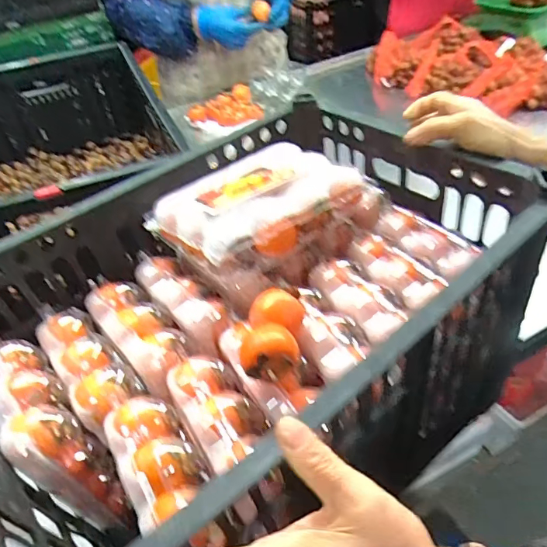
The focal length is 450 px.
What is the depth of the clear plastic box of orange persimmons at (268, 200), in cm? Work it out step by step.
Opposite edges: (183, 254), (357, 172)
Real span ≈ 19.5 cm
Span in the image = √((357 − 183)² + (254 − 172)²) = 192 px
Distance from the camera = focal length × real span ÷ span in the image = 450 × 19.5 ÷ 192 = 45.7 cm
